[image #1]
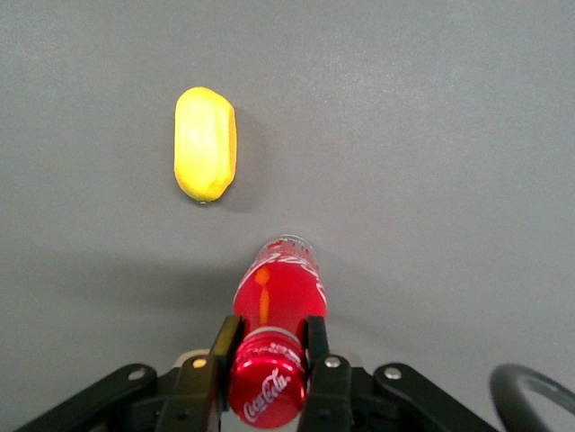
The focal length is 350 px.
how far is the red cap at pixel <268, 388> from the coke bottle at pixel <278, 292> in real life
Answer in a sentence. The segment joining the coke bottle at pixel <278, 292> and the red cap at pixel <268, 388> has a length of 4.9 centimeters.
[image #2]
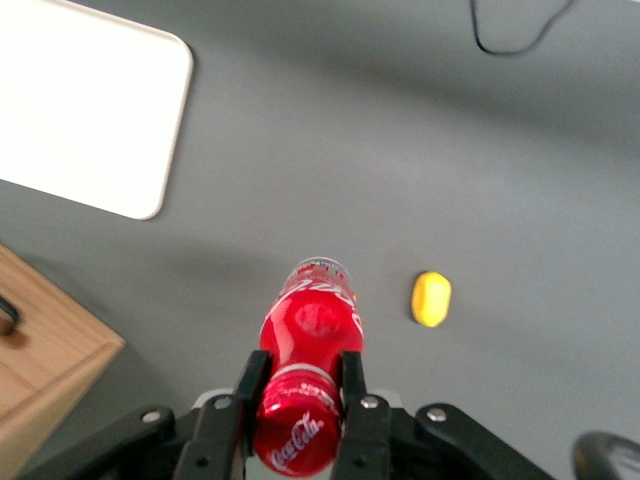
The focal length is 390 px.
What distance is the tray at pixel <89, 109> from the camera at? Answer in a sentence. The range from the camera to the tray at pixel <89, 109> is 54.1 centimeters.
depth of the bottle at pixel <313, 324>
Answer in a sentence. The estimated depth of the bottle at pixel <313, 324> from the camera is 15.0 centimeters.
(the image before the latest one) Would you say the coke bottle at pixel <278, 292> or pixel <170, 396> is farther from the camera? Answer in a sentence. Of the two, the coke bottle at pixel <278, 292> and pixel <170, 396>, the farther is the coke bottle at pixel <278, 292>.
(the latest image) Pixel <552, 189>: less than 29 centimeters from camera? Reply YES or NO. NO.
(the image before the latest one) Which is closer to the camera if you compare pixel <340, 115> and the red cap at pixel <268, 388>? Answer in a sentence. From the camera's viewpoint, the closer of pixel <340, 115> and the red cap at pixel <268, 388> is the red cap at pixel <268, 388>.
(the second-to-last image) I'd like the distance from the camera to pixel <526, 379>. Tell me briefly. The camera is separated from pixel <526, 379> by 31.4 centimeters.
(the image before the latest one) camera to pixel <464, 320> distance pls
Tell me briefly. Pixel <464, 320> sits 30.6 centimeters from the camera.
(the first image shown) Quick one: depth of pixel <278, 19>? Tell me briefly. The camera is separated from pixel <278, 19> by 27.2 centimeters.
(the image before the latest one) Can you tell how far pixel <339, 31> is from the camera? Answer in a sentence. The estimated depth of pixel <339, 31> from the camera is 27.4 centimeters.
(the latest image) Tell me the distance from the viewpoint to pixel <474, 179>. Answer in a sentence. Seen from the camera, pixel <474, 179> lies at a depth of 55.9 centimeters.
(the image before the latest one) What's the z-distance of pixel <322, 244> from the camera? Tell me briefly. The depth at pixel <322, 244> is 29.4 centimeters.
